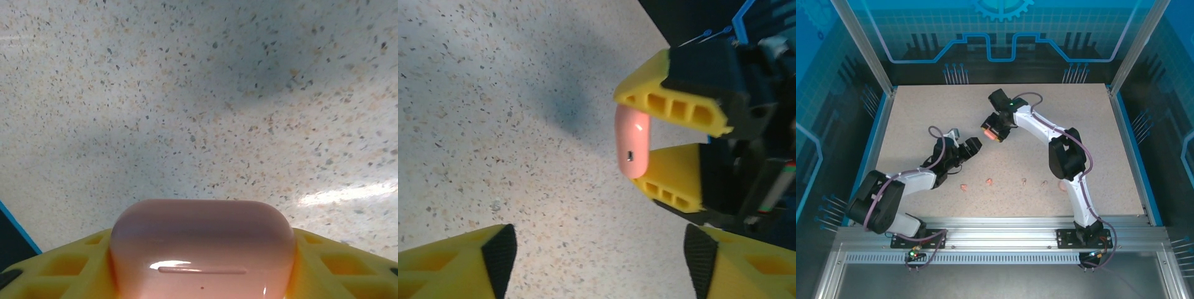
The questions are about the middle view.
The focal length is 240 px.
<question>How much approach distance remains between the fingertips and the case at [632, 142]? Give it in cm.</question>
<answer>6.6</answer>
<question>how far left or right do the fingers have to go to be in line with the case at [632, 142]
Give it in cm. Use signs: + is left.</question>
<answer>-1.9</answer>
